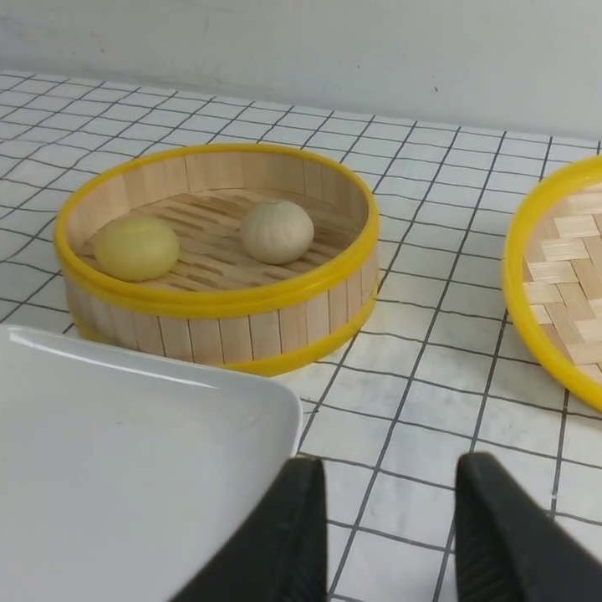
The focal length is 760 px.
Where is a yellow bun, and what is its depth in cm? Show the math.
Position in the image: (136, 243)
Endpoints: (94, 248), (179, 248)
Apparent size = 179 − 94 = 85 px
Real size ≈ 5.6 cm
Distance from the camera = focal length × real size ÷ apparent size = 760 × 5.6 ÷ 85 = 50.1 cm
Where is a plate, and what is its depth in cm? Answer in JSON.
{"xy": [58, 471], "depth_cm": 41.7}
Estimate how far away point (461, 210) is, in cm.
66.7
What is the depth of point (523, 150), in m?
0.768
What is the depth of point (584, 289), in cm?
50.8
